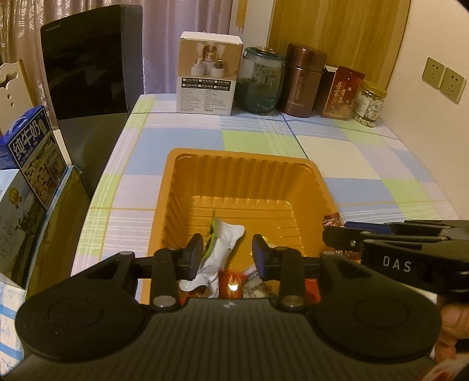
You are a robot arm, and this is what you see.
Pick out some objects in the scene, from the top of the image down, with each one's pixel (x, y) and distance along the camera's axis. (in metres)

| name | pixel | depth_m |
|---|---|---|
| black electric appliance | [93, 58] | 0.500 |
| white brown product box | [208, 64] | 0.417 |
| brown thermos | [304, 65] | 0.474 |
| green glass jar | [259, 79] | 0.482 |
| jar with yellow lid | [369, 100] | 0.558 |
| orange plastic basket | [285, 200] | 0.336 |
| red candy wrapper | [334, 219] | 0.195 |
| red snack packet | [334, 219] | 0.195 |
| white plastic wrapper | [227, 235] | 0.259 |
| red snack packet | [230, 283] | 0.211 |

